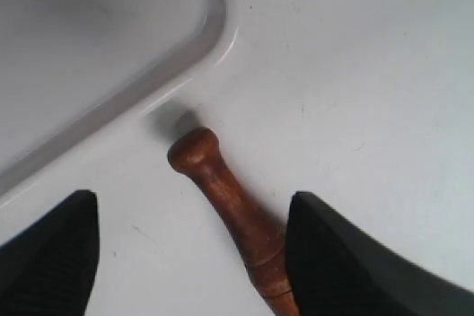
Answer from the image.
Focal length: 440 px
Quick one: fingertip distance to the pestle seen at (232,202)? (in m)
0.081 meters
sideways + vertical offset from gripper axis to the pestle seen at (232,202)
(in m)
right by 0.019 meters; down by 0.030 meters
